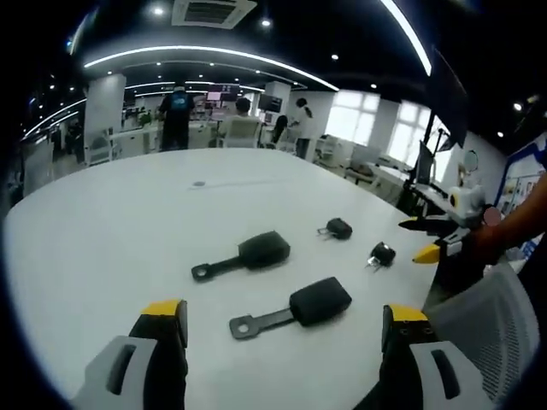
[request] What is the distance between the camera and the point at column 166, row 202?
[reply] 0.375 m
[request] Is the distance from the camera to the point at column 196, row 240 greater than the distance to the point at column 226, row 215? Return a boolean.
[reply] false
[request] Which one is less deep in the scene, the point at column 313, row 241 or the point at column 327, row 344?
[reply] the point at column 327, row 344
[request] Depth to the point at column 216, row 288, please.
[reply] 0.225 m
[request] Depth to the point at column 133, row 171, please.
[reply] 0.501 m
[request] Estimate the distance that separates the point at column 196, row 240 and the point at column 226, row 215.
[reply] 0.103 m
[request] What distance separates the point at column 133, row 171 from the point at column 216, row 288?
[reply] 0.612 m
